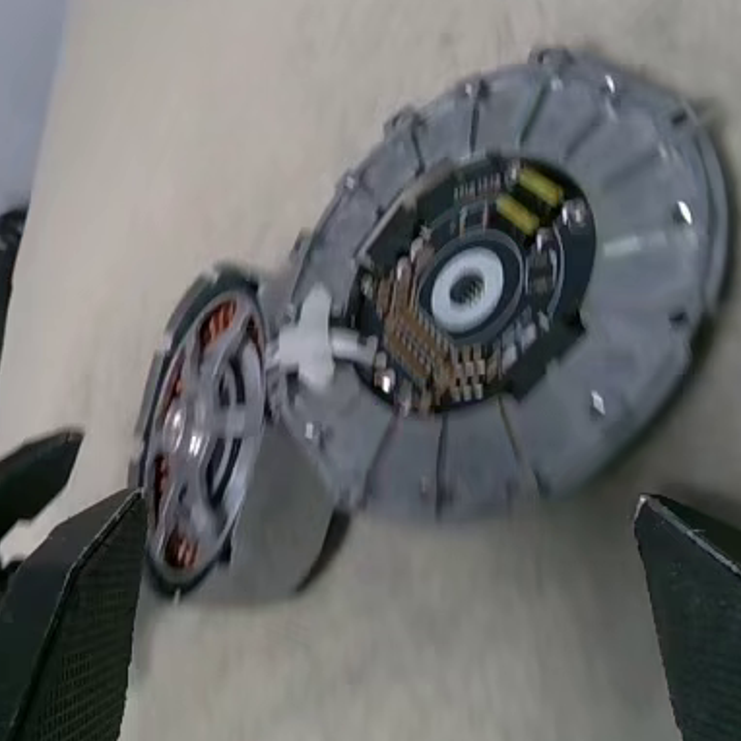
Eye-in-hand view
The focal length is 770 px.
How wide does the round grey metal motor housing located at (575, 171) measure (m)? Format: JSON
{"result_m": 0.083}
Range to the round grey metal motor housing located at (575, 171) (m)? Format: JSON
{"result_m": 0.115}
